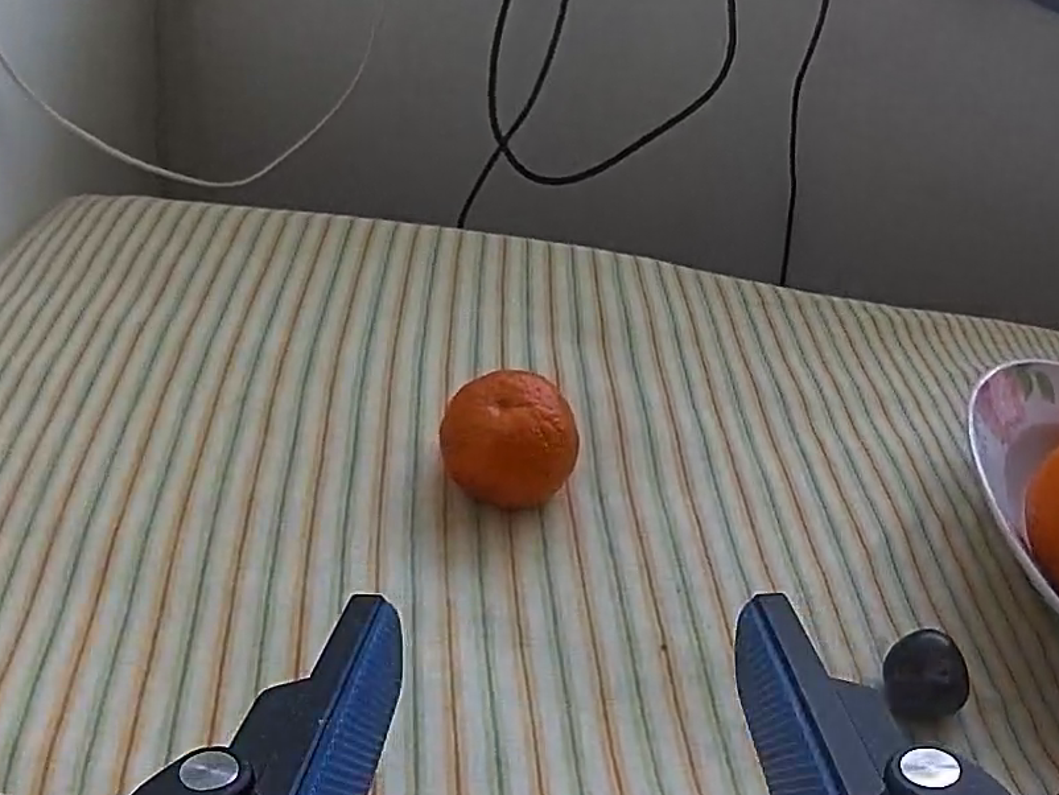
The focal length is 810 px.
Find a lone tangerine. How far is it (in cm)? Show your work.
Location: (510, 439)
Endpoints: (509, 369), (509, 510)
Apparent span = 510 - 369 = 141 px
Physical span ≈ 3.9 cm
Distance = focal length × physical span / apparent span = 810 × 3.9 / 141 = 22.4 cm
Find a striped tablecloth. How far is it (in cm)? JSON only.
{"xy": [58, 452], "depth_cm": 20.5}
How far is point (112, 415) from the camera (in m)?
0.221
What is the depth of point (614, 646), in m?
0.200
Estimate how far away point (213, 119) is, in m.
0.429
